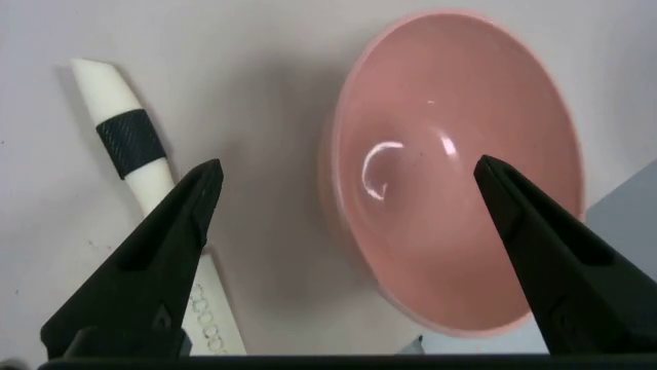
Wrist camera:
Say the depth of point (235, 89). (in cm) 19.7 centimetres or so.
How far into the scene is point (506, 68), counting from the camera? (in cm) About 18.0 centimetres.
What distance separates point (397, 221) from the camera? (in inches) The camera is 8.7 inches from point (397, 221).
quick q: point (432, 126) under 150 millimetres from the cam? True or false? False
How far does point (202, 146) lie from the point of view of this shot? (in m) 0.188 metres, roughly.
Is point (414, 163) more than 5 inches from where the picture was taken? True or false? True
